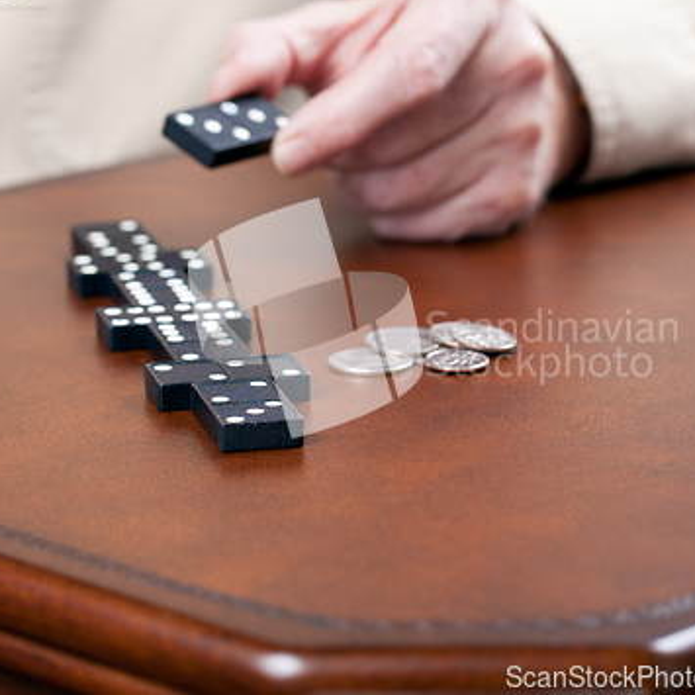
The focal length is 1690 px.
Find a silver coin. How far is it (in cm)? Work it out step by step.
Pixel: (367, 363)
Edges: (329, 361), (412, 365)
Size in the image = √((412 − 329)² + (365 − 361)²) = 83 px
True size ≈ 2.3 cm
Depth = focal length × true size / size in the image = 1690 × 2.3 / 83 = 46.8 cm
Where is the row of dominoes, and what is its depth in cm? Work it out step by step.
Pixel: (188, 339)
Edges: (73, 228), (296, 447)
Size in the image = √((296 − 73)² + (447 − 228)²) = 313 px
True size ≈ 8.7 cm
Depth = focal length × true size / size in the image = 1690 × 8.7 / 313 = 47.0 cm
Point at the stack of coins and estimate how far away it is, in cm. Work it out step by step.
Pixel: (425, 349)
Edges: (329, 359), (517, 341)
Size in the image = √((517 − 329)² + (359 − 341)²) = 189 px
True size ≈ 5.3 cm
Depth = focal length × true size / size in the image = 1690 × 5.3 / 189 = 47.4 cm
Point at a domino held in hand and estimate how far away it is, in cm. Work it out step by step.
Pixel: (226, 130)
Edges: (167, 138), (286, 122)
Size in the image = √((286 − 167)² + (138 − 122)²) = 120 px
True size ≈ 3.9 cm
Depth = focal length × true size / size in the image = 1690 × 3.9 / 120 = 54.9 cm
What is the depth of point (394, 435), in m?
0.424
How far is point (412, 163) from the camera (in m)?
0.601
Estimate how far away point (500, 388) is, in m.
0.452
